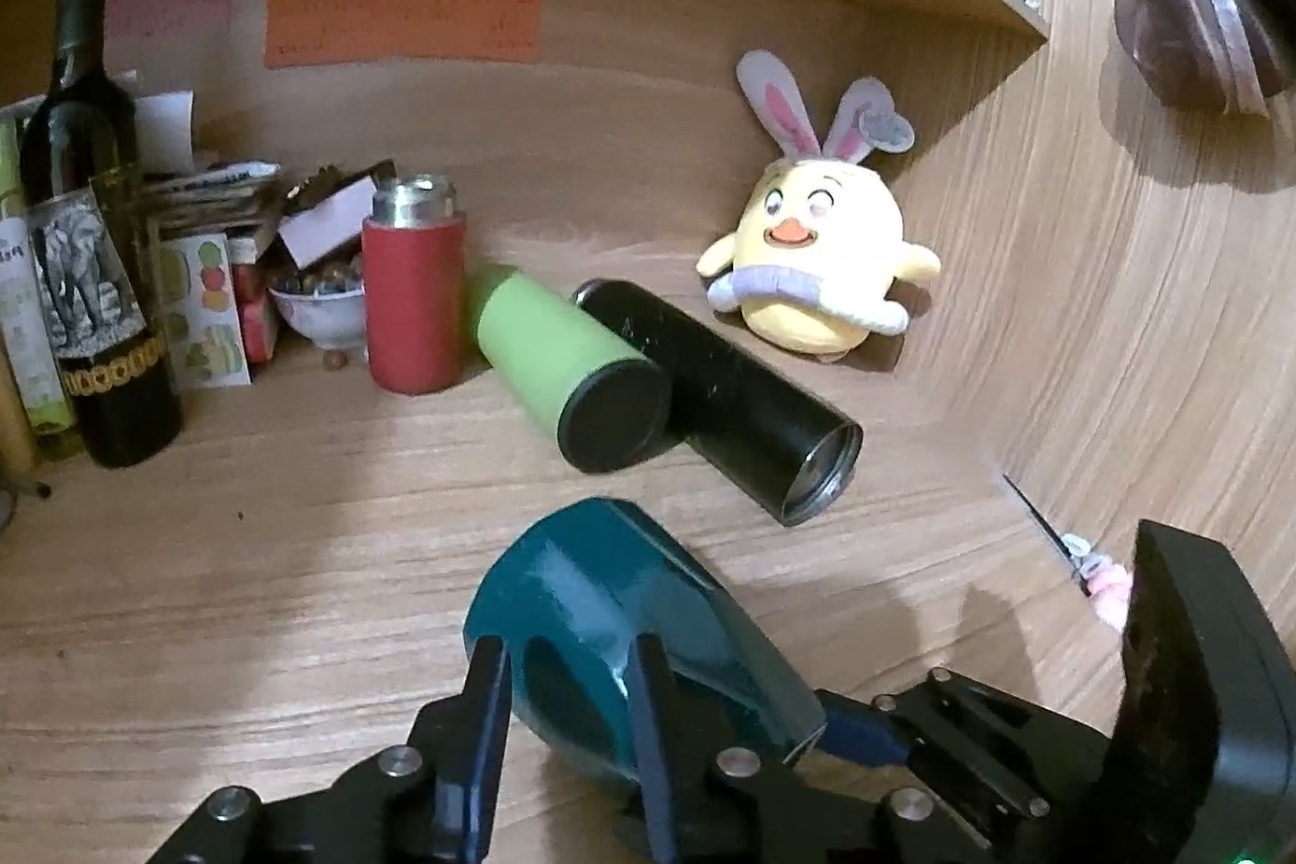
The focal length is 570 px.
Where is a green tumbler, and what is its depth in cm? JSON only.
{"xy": [599, 395], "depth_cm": 26.6}
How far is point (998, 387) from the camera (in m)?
0.36
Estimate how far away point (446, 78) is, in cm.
33.7
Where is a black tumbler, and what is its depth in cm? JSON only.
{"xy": [786, 446], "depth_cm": 25.5}
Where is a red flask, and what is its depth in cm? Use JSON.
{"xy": [413, 231], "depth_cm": 27.3}
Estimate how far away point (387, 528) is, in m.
0.25
